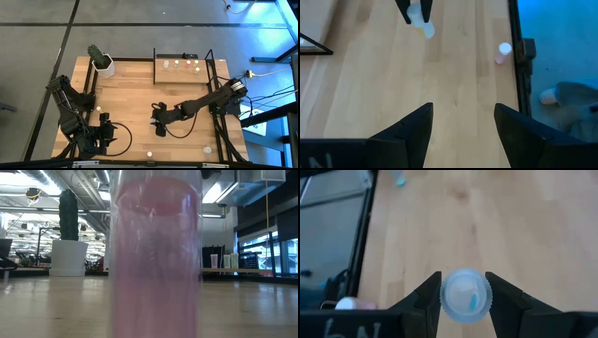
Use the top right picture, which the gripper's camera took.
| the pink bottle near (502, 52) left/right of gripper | right |
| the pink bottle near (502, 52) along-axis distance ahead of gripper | 23.9 cm |
